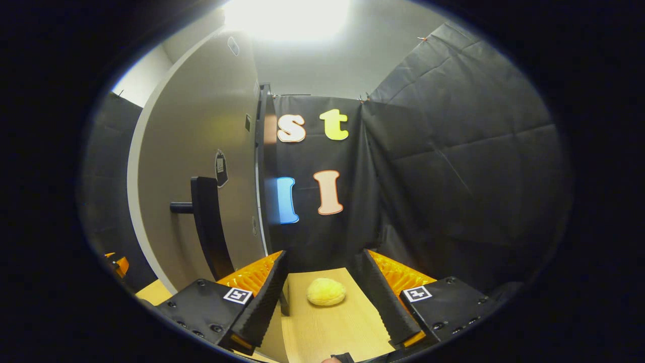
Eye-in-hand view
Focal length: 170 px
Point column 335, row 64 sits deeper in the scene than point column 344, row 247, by 14.9 centimeters.
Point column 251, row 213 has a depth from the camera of 29.7 centimeters.
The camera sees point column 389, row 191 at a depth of 81.4 centimeters.
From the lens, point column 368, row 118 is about 93.6 centimeters away.
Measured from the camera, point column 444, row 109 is 38.3 centimeters away.
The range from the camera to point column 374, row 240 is 91.5 centimeters.
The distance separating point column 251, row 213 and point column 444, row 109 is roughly 69.1 centimeters.
